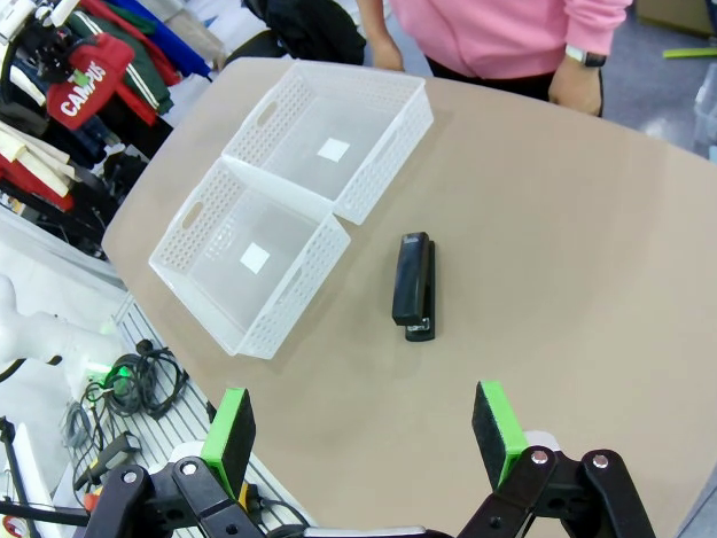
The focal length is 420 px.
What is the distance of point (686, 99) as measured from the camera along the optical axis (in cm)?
124.4

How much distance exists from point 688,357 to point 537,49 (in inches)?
18.70

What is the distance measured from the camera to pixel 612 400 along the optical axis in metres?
0.331

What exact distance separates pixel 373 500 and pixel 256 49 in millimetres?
2248

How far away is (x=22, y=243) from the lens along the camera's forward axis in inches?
56.96

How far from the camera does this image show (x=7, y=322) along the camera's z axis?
61.2 centimetres

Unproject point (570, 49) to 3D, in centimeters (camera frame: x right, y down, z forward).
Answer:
(30.0, -31.1, 48.0)

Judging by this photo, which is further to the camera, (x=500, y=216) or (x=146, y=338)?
(x=146, y=338)

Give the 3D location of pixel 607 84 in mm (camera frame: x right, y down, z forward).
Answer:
(1072, -801, 1450)

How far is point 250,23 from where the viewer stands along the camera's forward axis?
343.4 cm

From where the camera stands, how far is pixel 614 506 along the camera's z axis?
70 mm

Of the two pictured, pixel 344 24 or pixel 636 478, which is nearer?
pixel 636 478

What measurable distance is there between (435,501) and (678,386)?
267 mm

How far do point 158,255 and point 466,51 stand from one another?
1.977 feet

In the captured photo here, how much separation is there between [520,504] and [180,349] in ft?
2.088

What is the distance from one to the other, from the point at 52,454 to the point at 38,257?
35.49 inches

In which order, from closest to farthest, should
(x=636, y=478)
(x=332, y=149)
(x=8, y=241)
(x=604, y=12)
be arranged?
(x=636, y=478) → (x=604, y=12) → (x=332, y=149) → (x=8, y=241)

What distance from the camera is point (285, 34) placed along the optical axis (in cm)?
182.9

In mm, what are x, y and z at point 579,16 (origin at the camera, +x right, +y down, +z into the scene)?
(295, -338, 428)

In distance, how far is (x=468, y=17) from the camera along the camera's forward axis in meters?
0.527

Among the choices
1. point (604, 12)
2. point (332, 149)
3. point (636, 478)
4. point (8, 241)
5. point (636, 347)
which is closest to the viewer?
point (636, 478)

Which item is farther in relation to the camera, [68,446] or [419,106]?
[68,446]

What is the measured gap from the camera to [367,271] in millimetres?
518
